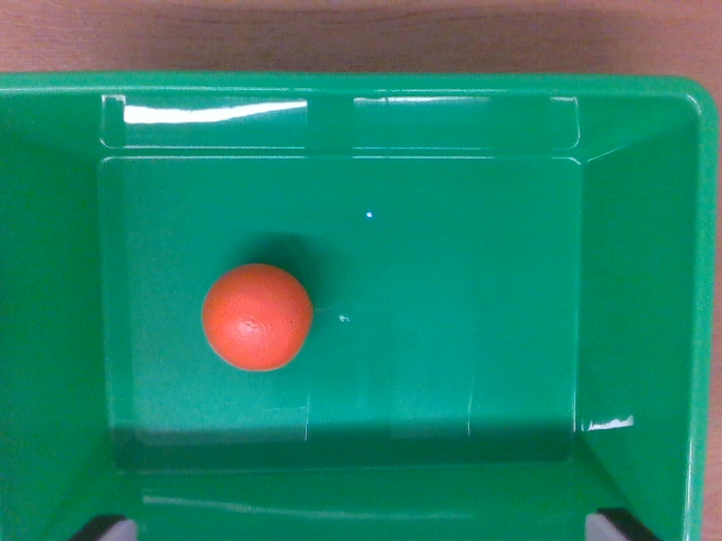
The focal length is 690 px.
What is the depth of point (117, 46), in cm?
48.5
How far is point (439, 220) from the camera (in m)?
0.501
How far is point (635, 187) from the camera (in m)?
0.435
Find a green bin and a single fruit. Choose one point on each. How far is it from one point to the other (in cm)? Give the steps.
Green bin: at (632, 225), depth: about 44.1 cm
Single fruit: at (257, 317), depth: about 43.7 cm
Difference in the image plane: about 24.5 cm
Depth difference = 44.1 - 43.7 = 0.4 cm
Straight-line distance = sqrt(difference in the image plane^2 + depth difference^2) = sqrt(24.5^2 + 0.4^2) = 24.5 cm
